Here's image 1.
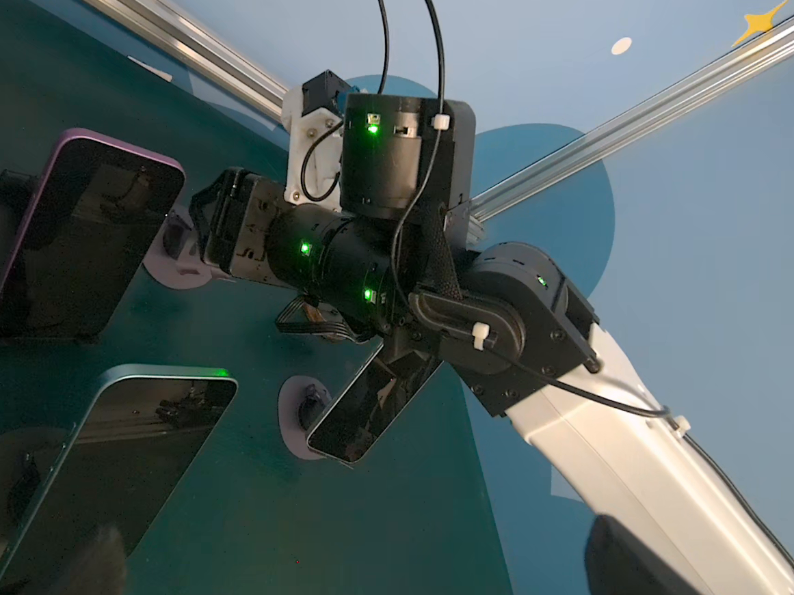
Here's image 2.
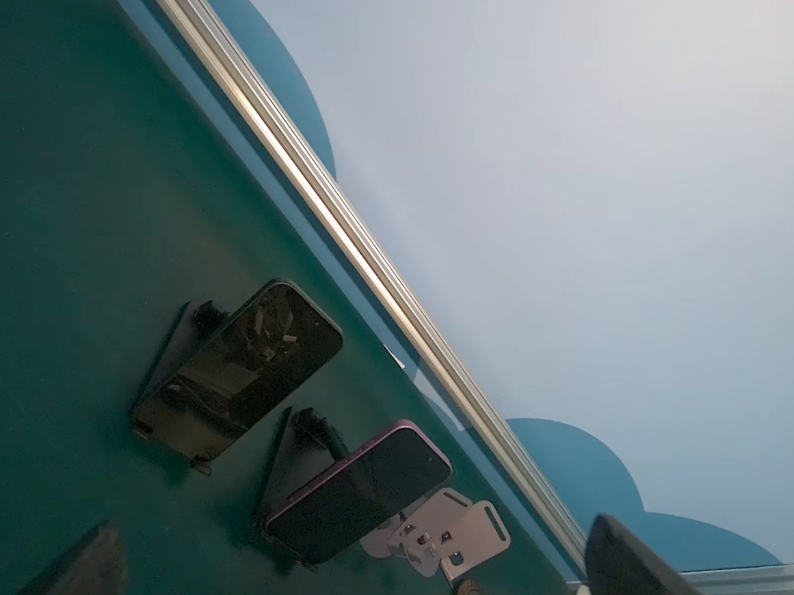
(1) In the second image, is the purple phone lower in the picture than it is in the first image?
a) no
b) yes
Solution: b
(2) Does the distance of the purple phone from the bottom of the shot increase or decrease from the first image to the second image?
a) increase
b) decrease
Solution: b
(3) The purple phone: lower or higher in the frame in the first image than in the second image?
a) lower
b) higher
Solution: b
